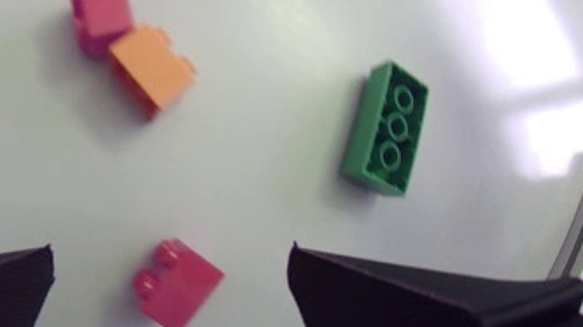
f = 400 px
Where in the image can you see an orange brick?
column 149, row 67

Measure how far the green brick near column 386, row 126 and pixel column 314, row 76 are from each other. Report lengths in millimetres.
The actual distance between the green brick near column 386, row 126 and pixel column 314, row 76 is close to 46 millimeters.

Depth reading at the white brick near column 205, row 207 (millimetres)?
I don't see a white brick.

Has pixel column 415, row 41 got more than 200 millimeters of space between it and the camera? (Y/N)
Y

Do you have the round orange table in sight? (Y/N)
N

